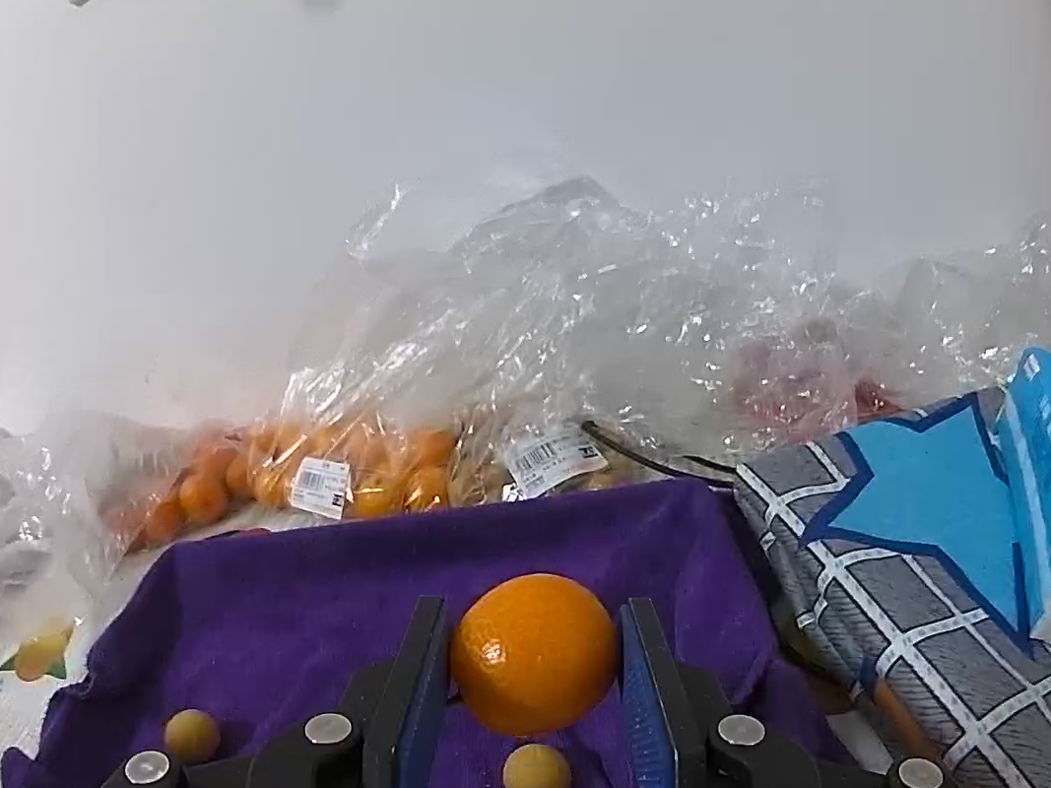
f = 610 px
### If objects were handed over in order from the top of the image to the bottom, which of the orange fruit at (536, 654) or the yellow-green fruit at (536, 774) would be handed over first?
the orange fruit

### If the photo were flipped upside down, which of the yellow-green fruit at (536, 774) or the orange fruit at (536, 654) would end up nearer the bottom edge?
the orange fruit

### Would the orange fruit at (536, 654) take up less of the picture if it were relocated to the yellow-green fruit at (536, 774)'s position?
yes

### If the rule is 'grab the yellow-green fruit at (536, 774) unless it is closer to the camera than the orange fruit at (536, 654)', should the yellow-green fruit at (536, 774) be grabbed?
yes

